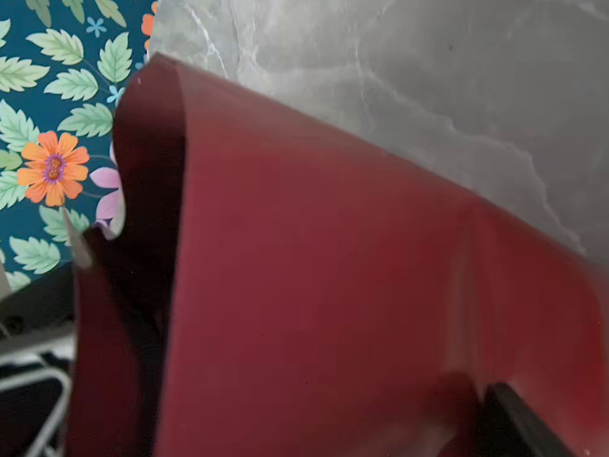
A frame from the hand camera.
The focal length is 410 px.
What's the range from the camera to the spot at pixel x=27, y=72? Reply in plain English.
I'd say 592 mm.
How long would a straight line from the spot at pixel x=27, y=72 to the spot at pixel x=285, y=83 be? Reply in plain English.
Roughly 457 mm in a straight line.
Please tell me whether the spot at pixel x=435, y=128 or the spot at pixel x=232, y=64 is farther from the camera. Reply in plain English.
The spot at pixel x=232, y=64 is the more distant one.
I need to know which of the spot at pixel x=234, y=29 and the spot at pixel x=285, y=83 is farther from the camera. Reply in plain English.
The spot at pixel x=234, y=29 is the more distant one.
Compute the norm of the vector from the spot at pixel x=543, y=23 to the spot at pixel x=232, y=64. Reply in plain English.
About 313 mm apart.
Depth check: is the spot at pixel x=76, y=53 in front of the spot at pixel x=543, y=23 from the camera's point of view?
no
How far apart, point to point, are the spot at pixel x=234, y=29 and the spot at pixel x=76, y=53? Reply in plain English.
That's roughly 339 mm.
